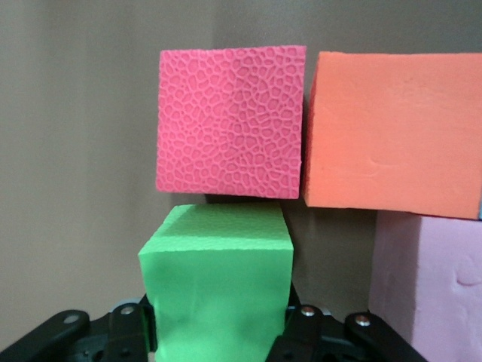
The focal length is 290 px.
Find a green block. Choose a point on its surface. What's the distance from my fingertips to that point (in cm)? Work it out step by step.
Where the fingertips would meet: pixel (225, 294), depth ≈ 16.4 cm
Green block: pixel (216, 263), depth ≈ 11.0 cm
Forward = object depth - fingertip depth = 11.0 - 16.4 = -5.4 cm
Right of the fingertips ≈ 0.0 cm
Down from the fingertips ≈ -3.2 cm
Distance = √(forward² + right² + down²) = √((-5.4)² + 0.0² + (-3.2)²) = 6.3 cm
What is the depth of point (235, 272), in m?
0.111
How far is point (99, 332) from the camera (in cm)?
10.7
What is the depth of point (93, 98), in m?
0.192
